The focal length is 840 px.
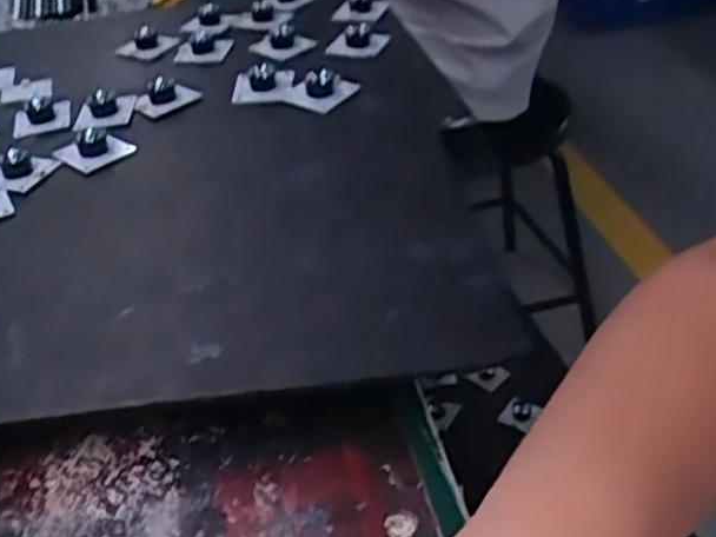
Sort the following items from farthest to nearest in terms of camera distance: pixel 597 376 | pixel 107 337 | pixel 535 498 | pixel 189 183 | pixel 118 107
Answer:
1. pixel 118 107
2. pixel 189 183
3. pixel 107 337
4. pixel 597 376
5. pixel 535 498

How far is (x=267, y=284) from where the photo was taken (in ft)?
1.455

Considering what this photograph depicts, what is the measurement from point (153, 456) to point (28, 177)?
0.248 meters

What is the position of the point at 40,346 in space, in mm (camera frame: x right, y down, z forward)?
(-161, 40, 415)

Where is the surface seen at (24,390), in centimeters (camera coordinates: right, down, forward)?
(-15.8, 5.8, 38.8)

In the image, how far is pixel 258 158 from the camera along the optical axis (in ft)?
1.830

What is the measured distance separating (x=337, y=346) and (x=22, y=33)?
0.645m

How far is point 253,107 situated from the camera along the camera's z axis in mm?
621

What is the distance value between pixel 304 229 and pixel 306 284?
0.055m

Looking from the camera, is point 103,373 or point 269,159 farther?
point 269,159

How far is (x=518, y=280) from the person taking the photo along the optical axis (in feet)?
4.659

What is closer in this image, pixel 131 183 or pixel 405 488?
pixel 405 488

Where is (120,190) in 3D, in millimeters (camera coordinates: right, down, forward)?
(-157, -52, 550)

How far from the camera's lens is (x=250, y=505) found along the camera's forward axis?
1.232 ft

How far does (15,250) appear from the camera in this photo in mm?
496

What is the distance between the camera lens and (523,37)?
1.176m

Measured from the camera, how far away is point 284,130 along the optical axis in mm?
595

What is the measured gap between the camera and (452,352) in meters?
0.390

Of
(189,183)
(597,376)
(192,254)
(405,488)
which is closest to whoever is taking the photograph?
(597,376)

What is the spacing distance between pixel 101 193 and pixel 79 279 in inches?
3.97

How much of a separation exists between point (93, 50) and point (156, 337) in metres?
0.559

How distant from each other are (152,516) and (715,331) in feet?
0.812
